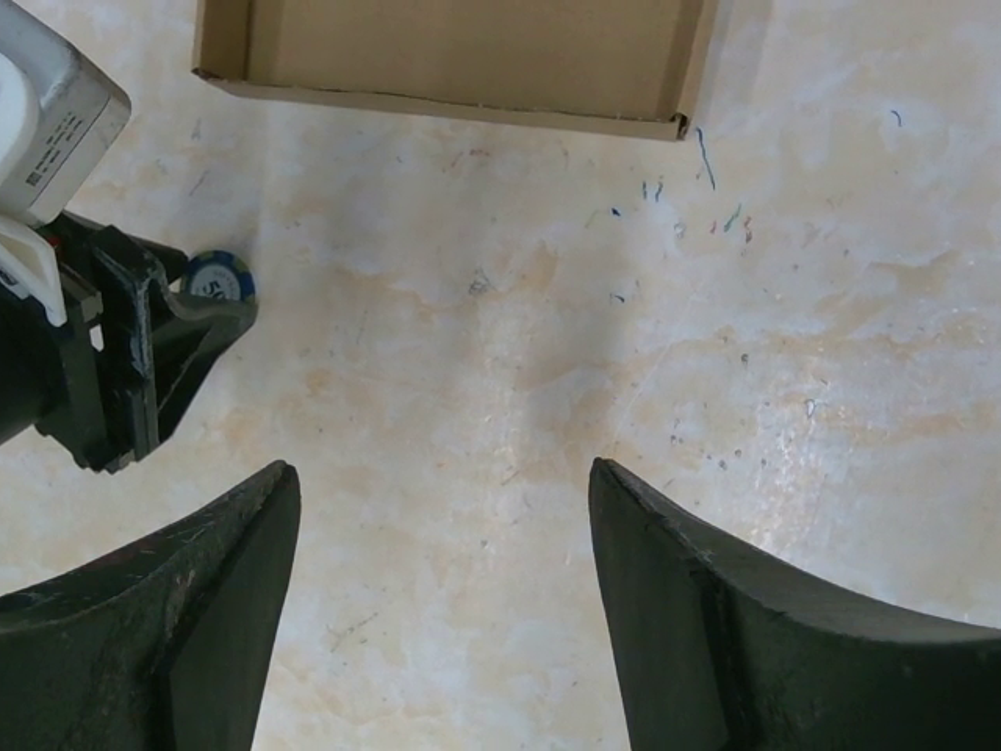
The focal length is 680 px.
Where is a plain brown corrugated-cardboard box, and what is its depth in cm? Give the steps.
Location: (556, 63)
Opposite edges: (194, 70), (701, 70)
Size in the image = 701 − 194 = 507 px
Real size ≈ 20.0 cm
Depth = focal length × real size / size in the image = 680 × 20.0 / 507 = 26.8 cm
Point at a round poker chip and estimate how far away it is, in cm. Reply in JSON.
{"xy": [219, 277], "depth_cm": 31.7}
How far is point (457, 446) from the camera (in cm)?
29.7
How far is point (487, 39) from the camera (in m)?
0.276
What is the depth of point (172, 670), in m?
0.081
